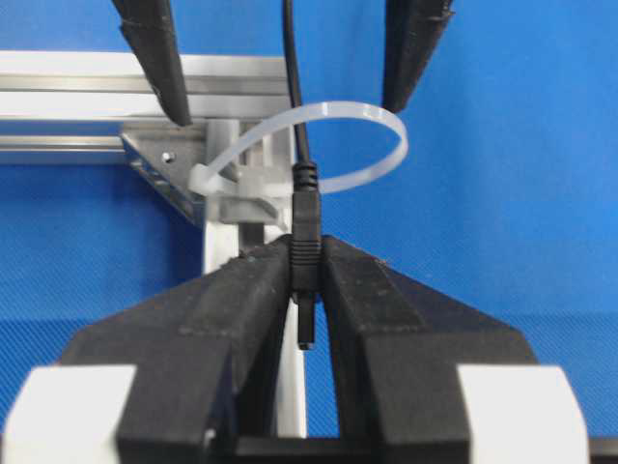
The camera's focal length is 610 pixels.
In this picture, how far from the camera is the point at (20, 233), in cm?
21 centimeters
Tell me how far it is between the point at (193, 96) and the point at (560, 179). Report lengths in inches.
6 inches
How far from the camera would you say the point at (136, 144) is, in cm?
21 centimeters
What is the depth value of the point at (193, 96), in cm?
22 centimeters
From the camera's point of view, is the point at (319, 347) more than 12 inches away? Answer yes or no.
no
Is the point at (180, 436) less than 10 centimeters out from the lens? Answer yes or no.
yes
